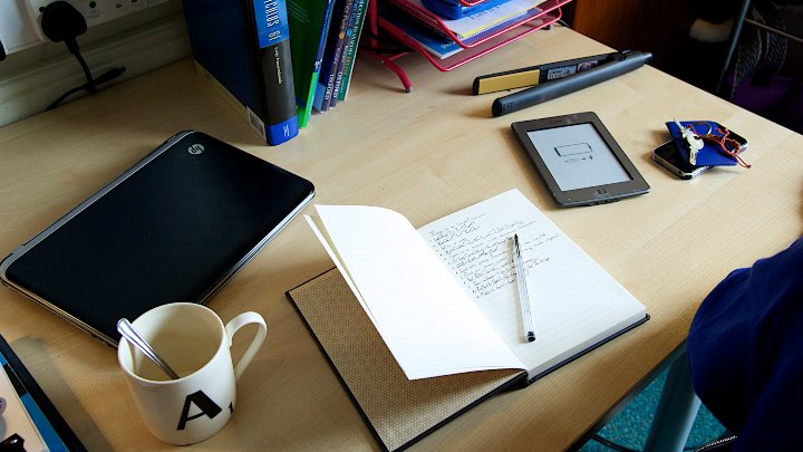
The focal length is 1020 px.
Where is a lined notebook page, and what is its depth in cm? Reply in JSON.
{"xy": [548, 279], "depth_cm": 100.0}
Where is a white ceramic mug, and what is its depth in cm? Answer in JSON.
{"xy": [192, 366], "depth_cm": 89.8}
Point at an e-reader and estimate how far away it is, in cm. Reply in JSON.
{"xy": [579, 160], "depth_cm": 114.0}
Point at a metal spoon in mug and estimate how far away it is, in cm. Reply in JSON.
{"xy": [144, 346], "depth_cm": 84.1}
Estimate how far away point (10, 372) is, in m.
0.904
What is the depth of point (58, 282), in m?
0.965
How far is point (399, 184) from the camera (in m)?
1.115
